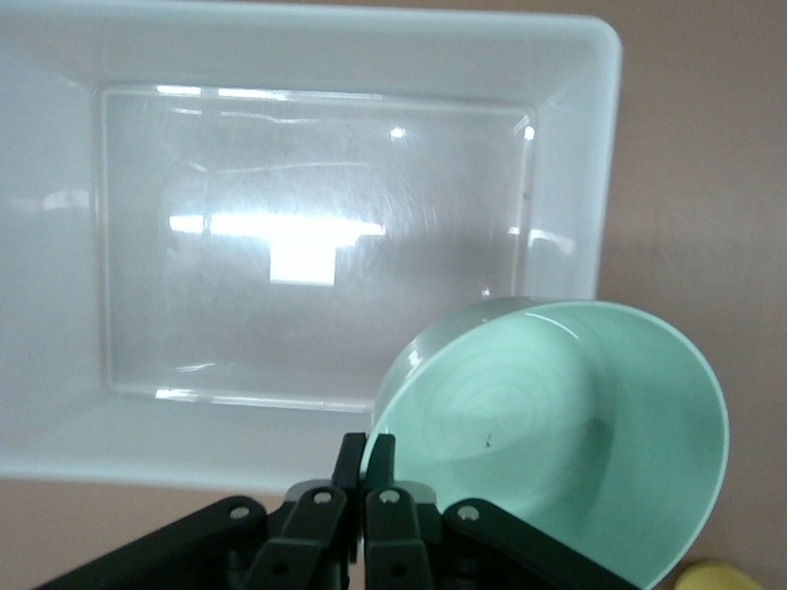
### Would you mind estimating how wide the white sticker at (303,261) is?
Roughly 28 mm.

### Please, the length of the white sticker at (303,261)?
Roughly 45 mm.

### Do you think the box at (74,148) or the bowl at (566,432) is closer to the camera?
The bowl.

### How far back from the lens is the white sticker at (303,261)?
Roughly 331 mm.

